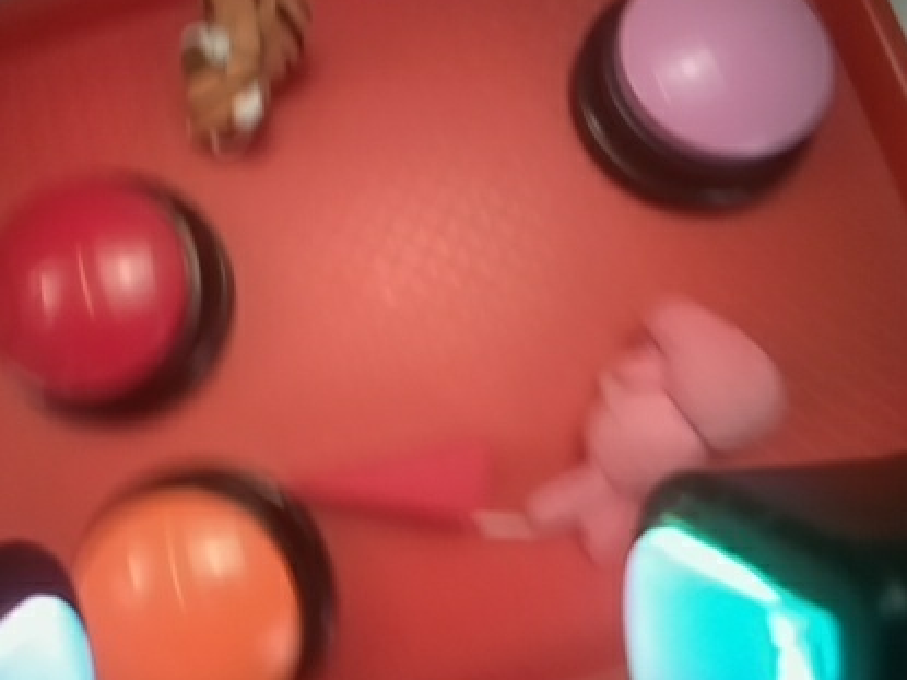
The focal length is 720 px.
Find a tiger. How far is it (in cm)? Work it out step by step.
Location: (237, 53)
Opposite edges: (181, 46), (292, 70)
Apparent size = √((292 − 181)² + (70 − 46)²) = 114 px
Actual size ≈ 3.8 cm
Depth = focal length × actual size ÷ apparent size = 720 × 3.8 ÷ 114 = 24.0 cm
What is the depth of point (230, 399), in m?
0.25
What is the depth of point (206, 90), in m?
0.24
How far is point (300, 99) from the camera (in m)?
0.27
